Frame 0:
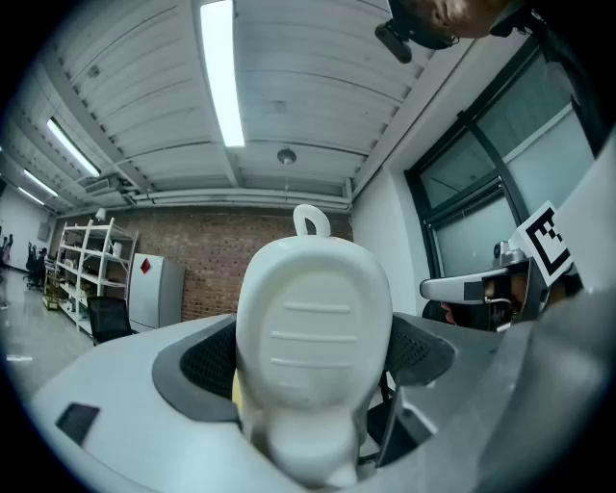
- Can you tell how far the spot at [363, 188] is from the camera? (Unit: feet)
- Around 6.7 ft.
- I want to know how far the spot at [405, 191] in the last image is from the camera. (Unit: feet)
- Approximately 4.6 ft.
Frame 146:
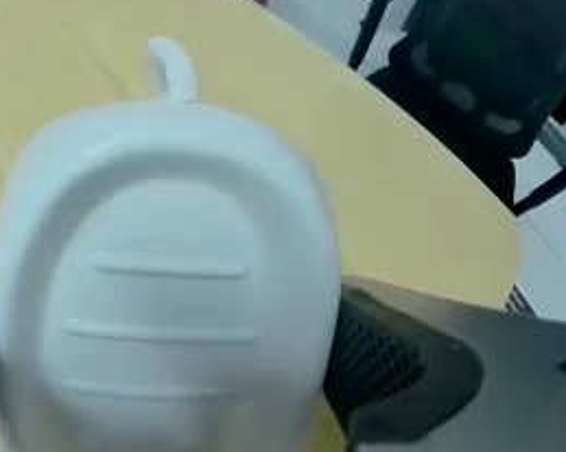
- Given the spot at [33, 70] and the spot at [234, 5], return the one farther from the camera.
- Looks like the spot at [234, 5].
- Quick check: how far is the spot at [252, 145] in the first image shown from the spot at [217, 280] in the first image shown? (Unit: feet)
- Approximately 5.9 ft.
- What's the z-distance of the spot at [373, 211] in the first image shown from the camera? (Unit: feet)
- Maybe 5.9 ft.
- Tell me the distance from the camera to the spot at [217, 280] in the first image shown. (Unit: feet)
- Depth: 5.8 ft.
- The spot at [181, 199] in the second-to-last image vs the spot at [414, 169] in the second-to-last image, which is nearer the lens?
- It looks like the spot at [414, 169] in the second-to-last image is nearer.
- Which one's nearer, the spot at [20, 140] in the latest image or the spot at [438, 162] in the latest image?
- The spot at [20, 140] in the latest image sits closer.
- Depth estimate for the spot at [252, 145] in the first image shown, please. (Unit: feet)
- Depth: 4.8 ft.
